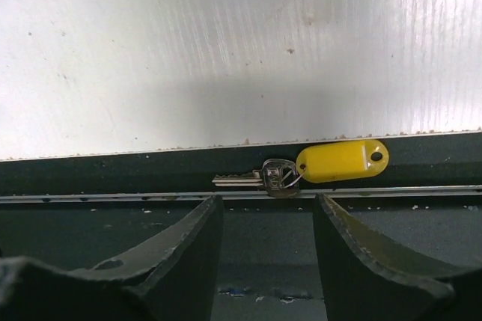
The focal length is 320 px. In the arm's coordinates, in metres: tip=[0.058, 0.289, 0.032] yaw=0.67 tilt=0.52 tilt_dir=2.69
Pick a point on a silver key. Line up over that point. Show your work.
Silver key: pixel (273, 177)
Going straight down, the gripper lands at: (278, 179)
Offset right in the picture ~ -0.002 m
Offset up in the picture ~ 0.000 m
Picture right, in the arm's axes = (cos(yaw), sin(yaw)) = (cos(0.67), sin(0.67)) = (0.784, 0.621)
Picture up, in the arm's axes = (-sin(yaw), cos(yaw)) = (-0.621, 0.784)
Move = offset right * picture right + offset up * picture up = -0.002 * (0.784, 0.621) + 0.000 * (-0.621, 0.784) = (-0.002, -0.001) m
New position = tip + move = (0.058, 0.289) + (-0.002, -0.001) = (0.056, 0.288) m
Distance to move = sqrt((-0.002)**2 + (-0.001)**2) = 0.002 m
Lined up before the move (within 0.02 m)? 0.002 < 0.02, so yes
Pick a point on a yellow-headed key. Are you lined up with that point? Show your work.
Yellow-headed key: pixel (346, 160)
Going straight down, the gripper lands at: (278, 179)
Offset right in the picture ~ 0.034 m
Offset up in the picture ~ 0.015 m
Picture right, in the arm's axes = (cos(yaw), sin(yaw)) = (cos(0.67), sin(0.67)) = (0.784, 0.621)
Picture up, in the arm's axes = (-sin(yaw), cos(yaw)) = (-0.621, 0.784)
Move = offset right * picture right + offset up * picture up = 0.034 * (0.784, 0.621) + 0.015 * (-0.621, 0.784) = (0.017, 0.033) m
New position = tip + move = (0.058, 0.289) + (0.017, 0.033) = (0.075, 0.322) m
Distance to move = sqrt(0.017**2 + 0.033**2) = 0.037 m
Lined up (within 0.02 m)? 0.037 >= 0.02, so no
